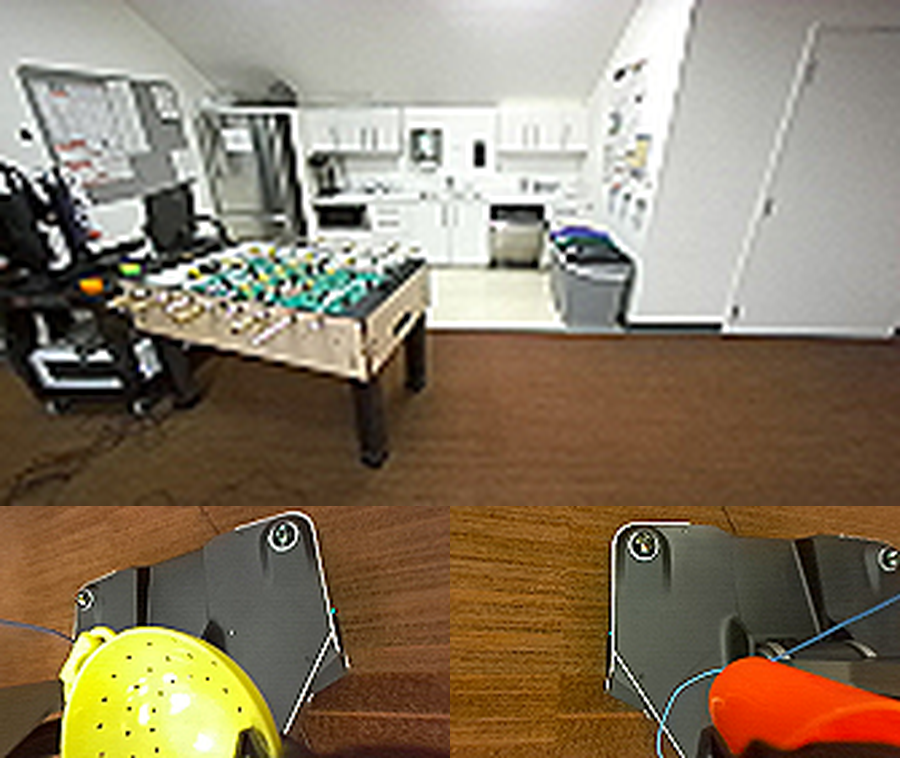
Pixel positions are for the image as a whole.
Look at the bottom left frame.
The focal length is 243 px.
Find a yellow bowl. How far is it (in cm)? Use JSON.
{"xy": [161, 703], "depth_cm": 15.6}
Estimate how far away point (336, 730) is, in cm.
67.2
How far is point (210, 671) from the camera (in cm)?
15.0
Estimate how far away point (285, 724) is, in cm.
38.6
